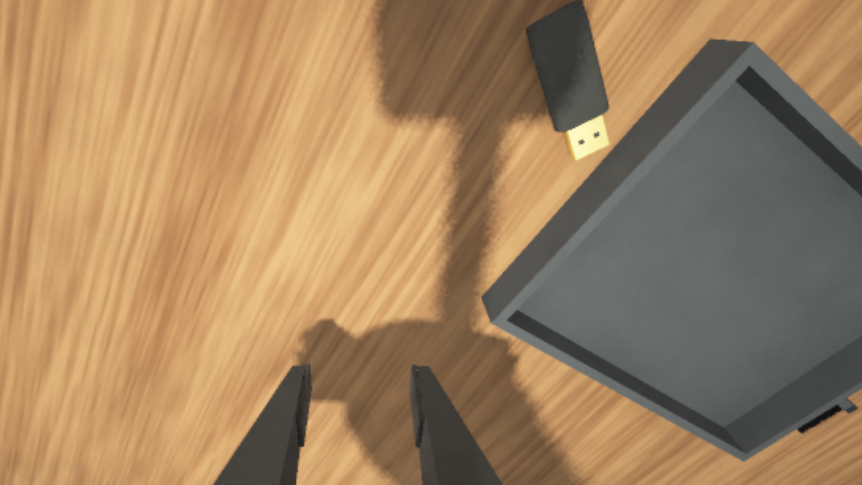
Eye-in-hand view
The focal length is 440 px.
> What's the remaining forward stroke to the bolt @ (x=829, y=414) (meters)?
0.032 meters
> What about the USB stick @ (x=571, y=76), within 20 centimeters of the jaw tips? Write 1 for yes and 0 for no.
1
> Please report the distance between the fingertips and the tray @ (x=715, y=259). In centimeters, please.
15.3 centimeters
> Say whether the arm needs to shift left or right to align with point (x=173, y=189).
Left
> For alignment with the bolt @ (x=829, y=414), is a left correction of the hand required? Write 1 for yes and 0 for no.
0
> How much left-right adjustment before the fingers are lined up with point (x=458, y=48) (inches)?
1.3 inches right
